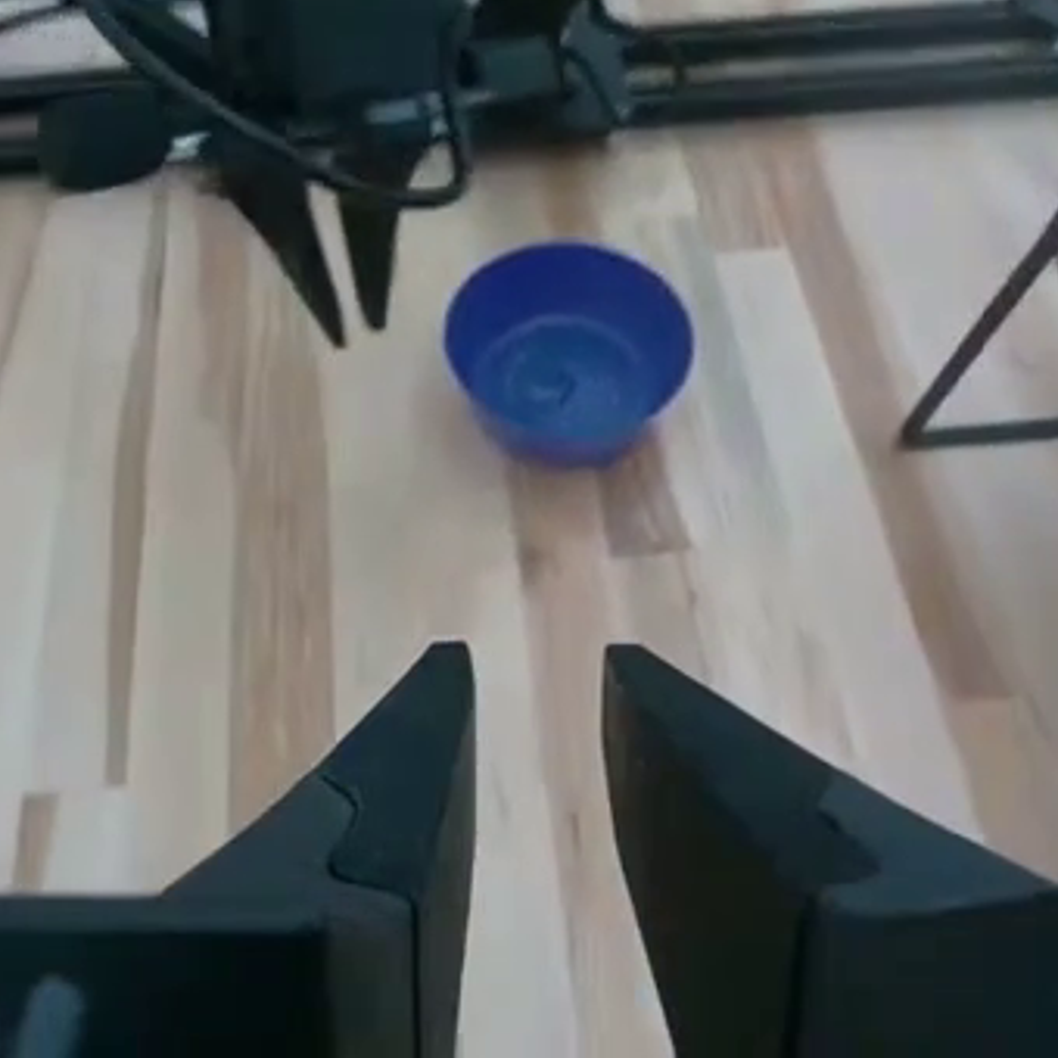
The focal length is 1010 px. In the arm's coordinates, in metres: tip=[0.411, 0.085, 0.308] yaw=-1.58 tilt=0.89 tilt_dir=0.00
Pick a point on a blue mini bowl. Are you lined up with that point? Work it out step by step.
Blue mini bowl: pixel (571, 325)
Spot straight below the gripper: (477, 977)
Error right in the picture ≈ 0.054 m
Error up in the picture ≈ 0.315 m
Picture right, in the arm's axes = (cos(yaw), sin(yaw)) = (cos(-1.58), sin(-1.58)) = (-0.009, -1.000)
Picture up, in the arm's axes = (-sin(yaw), cos(yaw)) = (1.000, -0.009)
Move = error right × picture right + error up × picture up = 0.054 × (-0.009, -1.000) + 0.315 × (1.000, -0.009) = (0.315, -0.057) m
New position = tip + move = (0.411, 0.085) + (0.315, -0.057) = (0.726, 0.028) m
Distance to move = √(0.315² + (-0.057)²) = 0.320 m
Lined up (within 0.02 m)? 0.320 ≥ 0.02, so no
